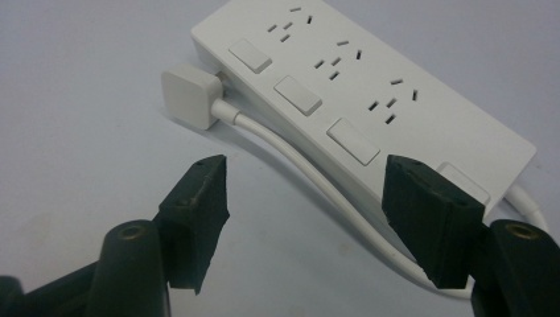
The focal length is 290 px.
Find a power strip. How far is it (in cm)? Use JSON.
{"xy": [354, 105], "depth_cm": 17.0}
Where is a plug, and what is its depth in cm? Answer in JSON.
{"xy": [193, 89], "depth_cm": 17.1}
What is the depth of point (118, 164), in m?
0.191
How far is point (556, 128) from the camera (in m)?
0.185
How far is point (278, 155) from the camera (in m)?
0.188
